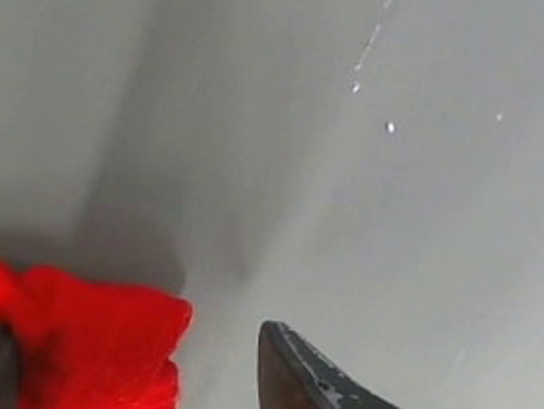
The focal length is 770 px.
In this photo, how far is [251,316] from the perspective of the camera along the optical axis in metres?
0.170

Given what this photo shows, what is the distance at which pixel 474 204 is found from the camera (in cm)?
17.6

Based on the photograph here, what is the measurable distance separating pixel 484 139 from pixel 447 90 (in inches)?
0.63

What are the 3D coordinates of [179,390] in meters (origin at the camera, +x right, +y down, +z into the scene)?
(-0.021, 0.043, 0.173)

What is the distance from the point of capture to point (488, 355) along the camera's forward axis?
202 millimetres

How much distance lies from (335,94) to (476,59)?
30 mm

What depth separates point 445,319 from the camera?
19.0 centimetres

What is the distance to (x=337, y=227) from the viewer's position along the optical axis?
0.547 feet

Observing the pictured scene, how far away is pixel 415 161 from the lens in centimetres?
16.5

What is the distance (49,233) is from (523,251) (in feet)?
0.361

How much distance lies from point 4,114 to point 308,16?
2.25 inches

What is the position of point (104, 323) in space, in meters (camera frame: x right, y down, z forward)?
(-0.032, 0.023, 0.145)

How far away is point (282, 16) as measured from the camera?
5.51 inches

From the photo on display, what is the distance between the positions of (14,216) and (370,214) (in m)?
0.074

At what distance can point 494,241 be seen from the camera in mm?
184

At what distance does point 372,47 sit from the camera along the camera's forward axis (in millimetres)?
149

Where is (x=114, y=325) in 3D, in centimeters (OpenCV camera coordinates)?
(-3.0, 2.3, 14.5)

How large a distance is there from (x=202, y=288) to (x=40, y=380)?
0.039 meters
